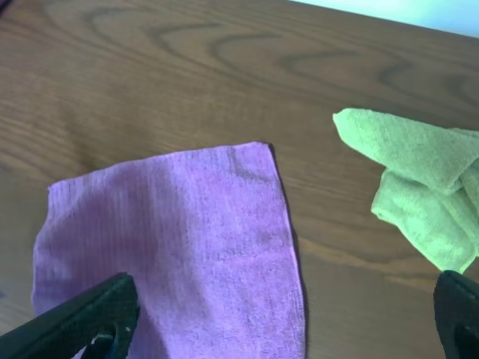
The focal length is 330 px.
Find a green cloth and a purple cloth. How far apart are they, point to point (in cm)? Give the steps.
Green cloth: pixel (468, 193), depth ≈ 35.6 cm
Purple cloth: pixel (174, 218), depth ≈ 39.6 cm
Gap across the image ≈ 34.0 cm
Depth gap = 39.6 − 35.6 = 4.0 cm
Distance = √(gap across the image² + depth gap²) = √(34.0² + 4.0²) = 34.2 cm
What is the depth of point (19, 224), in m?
0.404
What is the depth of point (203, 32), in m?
0.471
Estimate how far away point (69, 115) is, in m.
0.443
